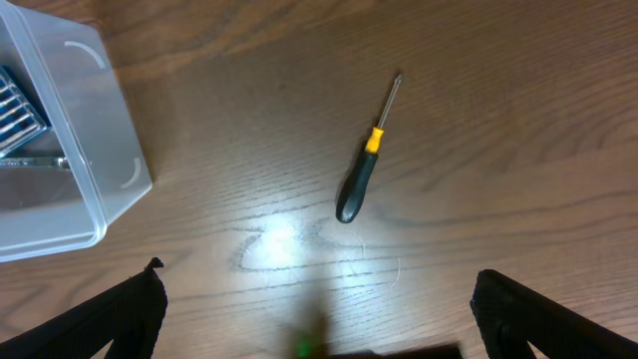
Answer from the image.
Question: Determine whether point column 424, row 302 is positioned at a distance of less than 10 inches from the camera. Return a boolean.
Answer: false

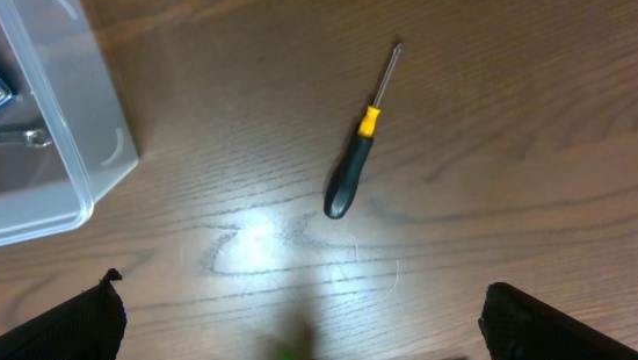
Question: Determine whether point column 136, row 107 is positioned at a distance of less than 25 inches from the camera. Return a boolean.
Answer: true

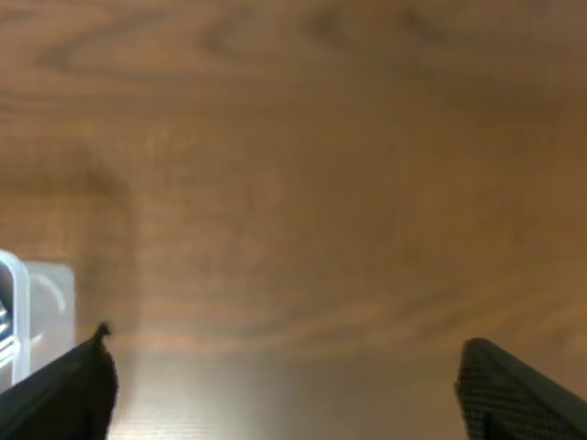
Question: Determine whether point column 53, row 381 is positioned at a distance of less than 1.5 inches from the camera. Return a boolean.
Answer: false

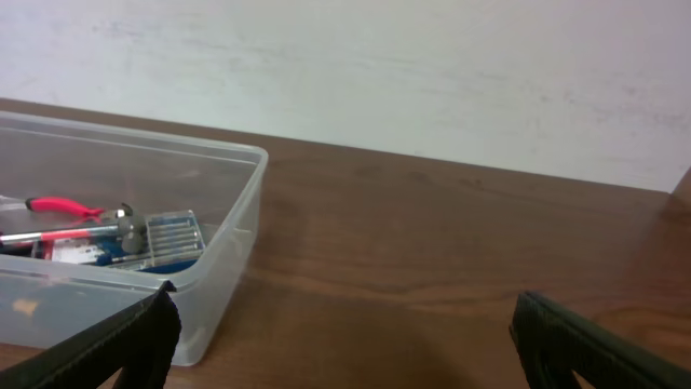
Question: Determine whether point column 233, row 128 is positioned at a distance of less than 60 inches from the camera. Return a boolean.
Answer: true

